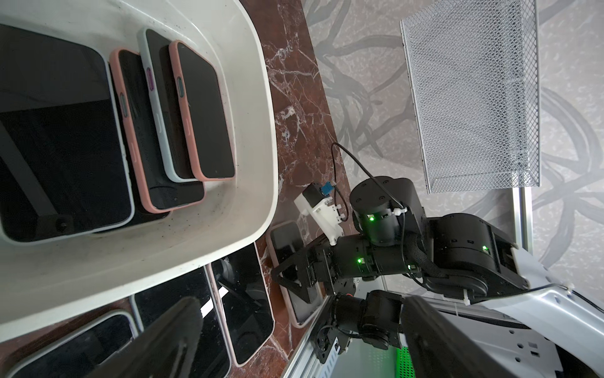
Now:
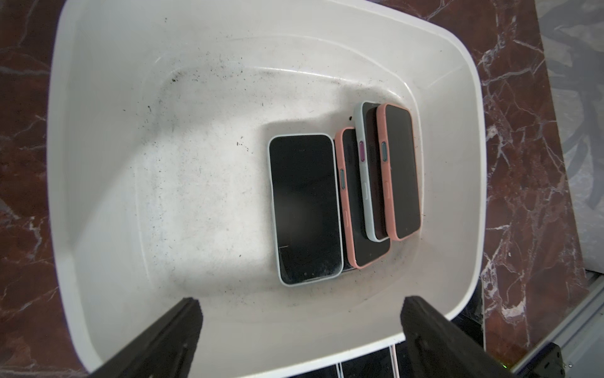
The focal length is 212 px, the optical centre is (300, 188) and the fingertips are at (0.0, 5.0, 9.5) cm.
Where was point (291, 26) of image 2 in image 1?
out of view
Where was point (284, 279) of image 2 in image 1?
[14, 235]
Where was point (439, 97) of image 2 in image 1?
[235, 54]
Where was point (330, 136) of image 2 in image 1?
[101, 53]
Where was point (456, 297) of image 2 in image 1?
[260, 222]
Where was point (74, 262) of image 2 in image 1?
out of view
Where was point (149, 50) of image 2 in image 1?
out of view
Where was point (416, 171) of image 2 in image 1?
[227, 125]
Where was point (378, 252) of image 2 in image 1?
[188, 200]
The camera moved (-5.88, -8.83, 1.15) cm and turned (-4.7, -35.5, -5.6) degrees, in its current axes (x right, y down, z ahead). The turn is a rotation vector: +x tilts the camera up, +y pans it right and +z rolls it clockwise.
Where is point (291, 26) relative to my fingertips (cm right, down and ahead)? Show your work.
Same point in image 1: out of view, so can't triangulate
Depth by eye ≈ 19.2 cm
Right of the camera ≈ -0.8 cm
Down from the camera ≈ -13.7 cm
From the fingertips = (right, down, depth) - fingertips = (-0.8, -13.7, 19.2) - (0.0, 5.0, 9.5) = (-0.8, -18.7, 9.7) cm
Between the fingers? no
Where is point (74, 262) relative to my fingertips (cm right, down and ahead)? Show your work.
Same point in image 1: out of view, so can't triangulate
Depth by eye ≈ 13.0 cm
Right of the camera ≈ -13.9 cm
Down from the camera ≈ 4.3 cm
From the fingertips = (right, down, depth) - fingertips = (-13.9, 4.3, 13.0) - (0.0, 5.0, 9.5) = (-13.9, -0.7, 3.5) cm
Between the fingers? no
